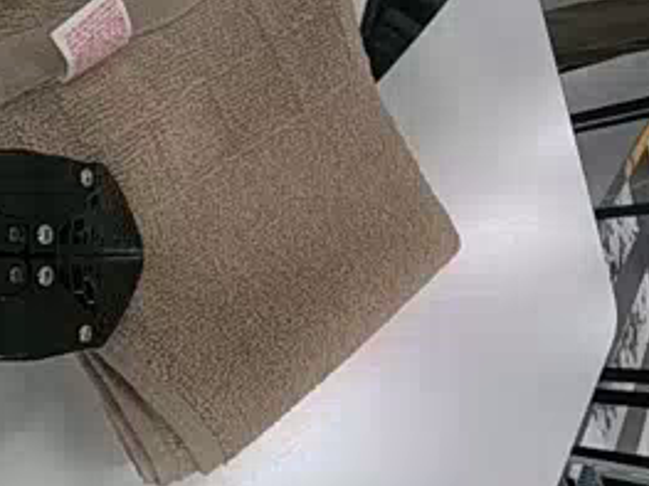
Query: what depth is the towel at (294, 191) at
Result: The depth is 22.9 centimetres.
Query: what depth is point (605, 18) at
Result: The depth is 176.9 centimetres.
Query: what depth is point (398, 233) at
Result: The depth is 25.7 centimetres.
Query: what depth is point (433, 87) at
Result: The depth is 39.7 centimetres.
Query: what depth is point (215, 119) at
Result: The depth is 21.0 centimetres.
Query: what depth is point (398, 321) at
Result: The depth is 34.1 centimetres.
